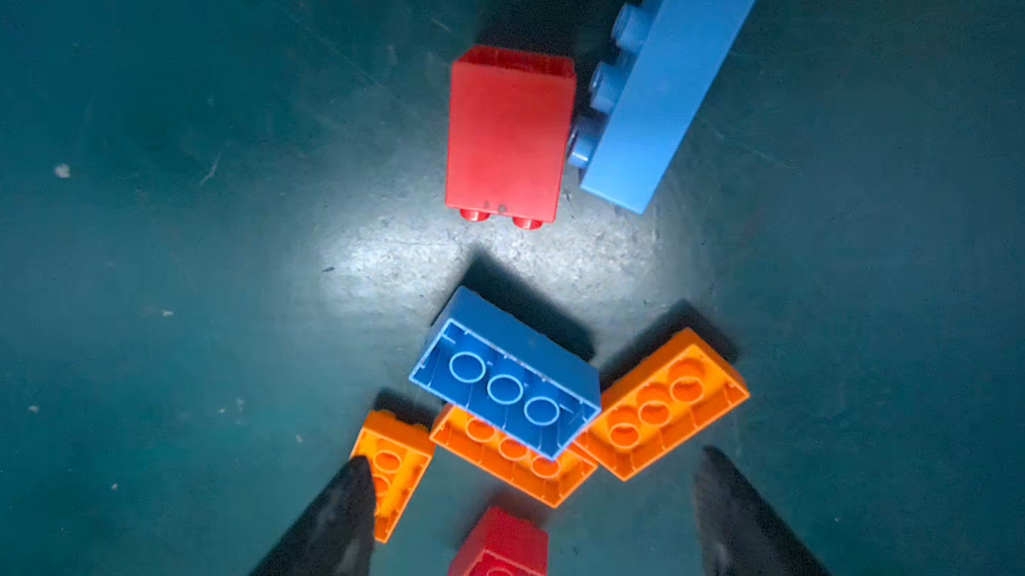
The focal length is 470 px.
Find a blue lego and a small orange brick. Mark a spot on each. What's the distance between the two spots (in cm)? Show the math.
Blue lego: at (673, 35), depth ≈ 11.2 cm
Small orange brick: at (396, 447), depth ≈ 20.0 cm
Offset in the image plane ≈ 15.7 cm
Depth offset = 20.0 - 11.2 = 8.8 cm
Distance = √(offset in the image plane² + depth offset²) = √(15.7² + 8.8²) = 18.0 cm
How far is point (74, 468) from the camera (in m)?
0.241
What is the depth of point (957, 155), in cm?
15.1
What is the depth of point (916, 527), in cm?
21.7
